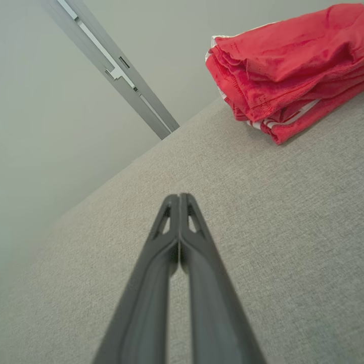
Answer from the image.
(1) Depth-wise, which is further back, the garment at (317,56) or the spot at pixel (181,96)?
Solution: spot at pixel (181,96)
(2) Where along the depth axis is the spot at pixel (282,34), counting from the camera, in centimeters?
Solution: 27.4
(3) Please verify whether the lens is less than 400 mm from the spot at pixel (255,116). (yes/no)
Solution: Yes
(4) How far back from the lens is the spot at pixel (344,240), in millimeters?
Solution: 174
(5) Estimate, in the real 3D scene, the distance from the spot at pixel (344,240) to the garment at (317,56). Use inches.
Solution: 6.3
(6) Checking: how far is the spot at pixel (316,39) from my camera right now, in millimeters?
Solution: 256
